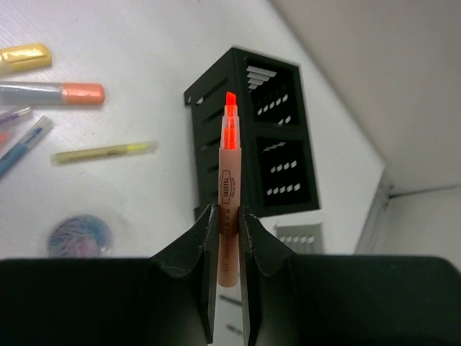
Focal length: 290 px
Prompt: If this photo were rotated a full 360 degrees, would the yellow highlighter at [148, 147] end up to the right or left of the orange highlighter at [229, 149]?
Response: Left

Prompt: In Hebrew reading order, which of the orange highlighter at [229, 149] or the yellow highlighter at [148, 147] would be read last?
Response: The yellow highlighter

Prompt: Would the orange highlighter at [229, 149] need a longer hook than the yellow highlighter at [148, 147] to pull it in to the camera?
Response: No

